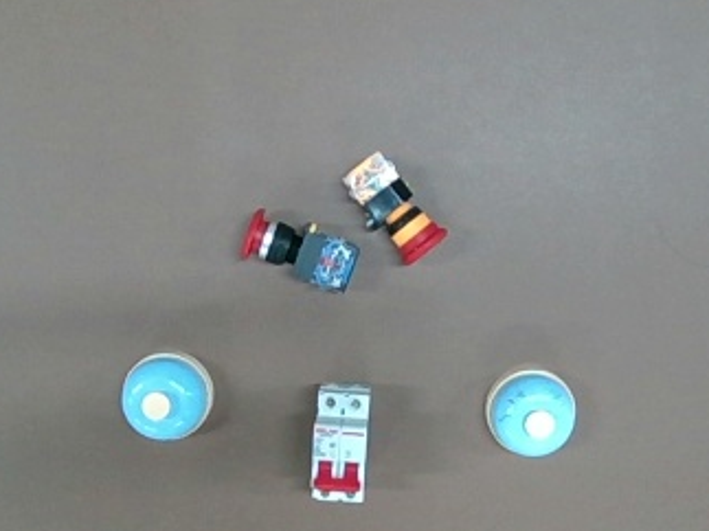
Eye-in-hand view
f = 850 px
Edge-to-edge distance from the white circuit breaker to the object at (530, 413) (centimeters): 8
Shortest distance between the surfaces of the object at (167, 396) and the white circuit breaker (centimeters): 8
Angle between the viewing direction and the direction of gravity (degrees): 5
